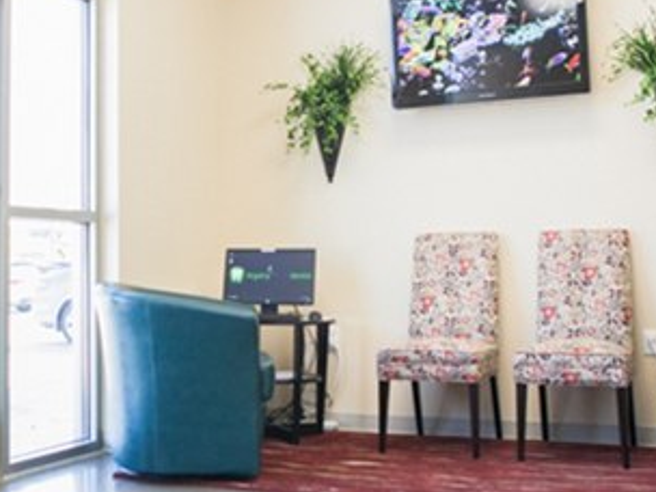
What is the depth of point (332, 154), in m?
5.77
